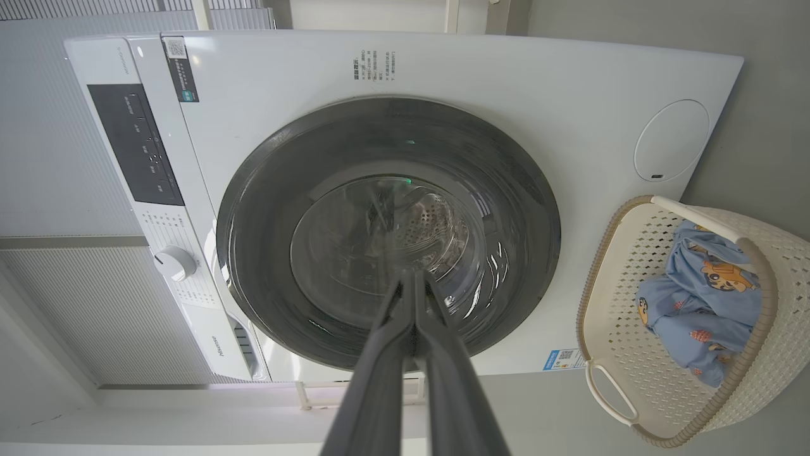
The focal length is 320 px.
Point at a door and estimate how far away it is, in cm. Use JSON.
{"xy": [506, 190], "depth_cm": 38.2}
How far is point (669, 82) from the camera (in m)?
0.358
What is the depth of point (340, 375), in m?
0.606
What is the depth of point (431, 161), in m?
0.372
